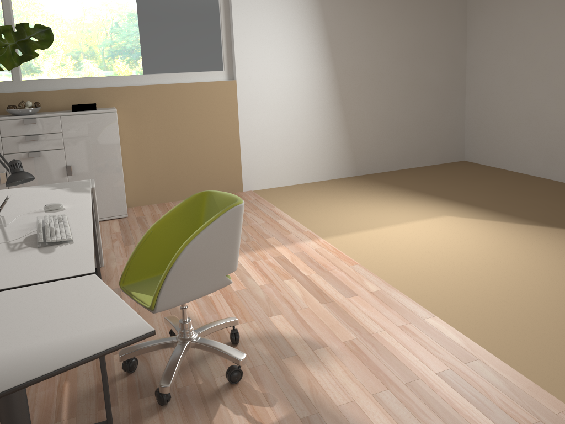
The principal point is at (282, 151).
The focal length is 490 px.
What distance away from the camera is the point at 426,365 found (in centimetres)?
230

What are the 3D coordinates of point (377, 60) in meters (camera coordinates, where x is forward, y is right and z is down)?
(6.15, 1.20, -1.16)

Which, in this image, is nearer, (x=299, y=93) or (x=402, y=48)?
(x=299, y=93)

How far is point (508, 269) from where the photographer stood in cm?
330

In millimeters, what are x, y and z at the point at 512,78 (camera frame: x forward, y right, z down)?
(5984, 2839, -902)

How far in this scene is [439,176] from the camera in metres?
6.02

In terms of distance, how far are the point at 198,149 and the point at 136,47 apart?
4.18 feet

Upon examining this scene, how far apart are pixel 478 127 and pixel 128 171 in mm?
4571

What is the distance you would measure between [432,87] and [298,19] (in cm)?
213

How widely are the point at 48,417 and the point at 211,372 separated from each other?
2.32 feet

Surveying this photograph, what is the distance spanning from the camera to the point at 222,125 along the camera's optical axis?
5524 millimetres

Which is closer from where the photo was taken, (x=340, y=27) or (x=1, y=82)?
(x=1, y=82)

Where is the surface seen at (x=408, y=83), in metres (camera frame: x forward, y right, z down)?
(6.38, 1.66, -0.90)

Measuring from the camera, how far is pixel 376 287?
3.12 m

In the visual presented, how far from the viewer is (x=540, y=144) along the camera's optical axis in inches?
225

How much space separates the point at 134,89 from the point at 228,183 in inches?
58.5

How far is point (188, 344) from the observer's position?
2302mm

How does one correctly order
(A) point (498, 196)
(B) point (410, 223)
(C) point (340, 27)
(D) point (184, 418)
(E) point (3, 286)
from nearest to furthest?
(E) point (3, 286), (D) point (184, 418), (B) point (410, 223), (A) point (498, 196), (C) point (340, 27)

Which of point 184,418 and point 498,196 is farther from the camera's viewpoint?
point 498,196

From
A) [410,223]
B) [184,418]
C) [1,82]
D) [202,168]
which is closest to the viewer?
[184,418]

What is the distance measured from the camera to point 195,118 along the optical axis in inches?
213

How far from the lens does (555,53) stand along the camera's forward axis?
5410mm

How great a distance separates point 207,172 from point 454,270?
3.06 metres
